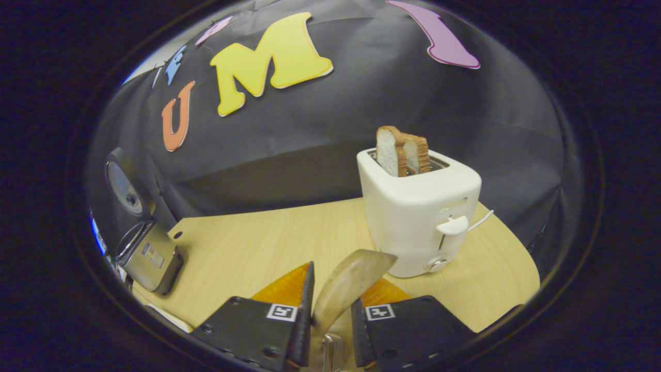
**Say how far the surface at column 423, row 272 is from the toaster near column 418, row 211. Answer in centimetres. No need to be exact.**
Between the surface at column 423, row 272 and the toaster near column 418, row 211, the distance is 13 centimetres.

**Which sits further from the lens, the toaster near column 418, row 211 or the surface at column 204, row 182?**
Of the two, the surface at column 204, row 182 and the toaster near column 418, row 211, the farther is the surface at column 204, row 182.

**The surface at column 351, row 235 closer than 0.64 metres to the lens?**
yes

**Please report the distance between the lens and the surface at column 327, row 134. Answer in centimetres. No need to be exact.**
The estimated depth of the surface at column 327, row 134 from the camera is 34 centimetres.

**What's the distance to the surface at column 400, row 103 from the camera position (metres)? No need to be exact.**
From the lens, the surface at column 400, row 103 is about 0.27 metres away.

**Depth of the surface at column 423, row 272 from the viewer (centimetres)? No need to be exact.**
The depth of the surface at column 423, row 272 is 19 centimetres.

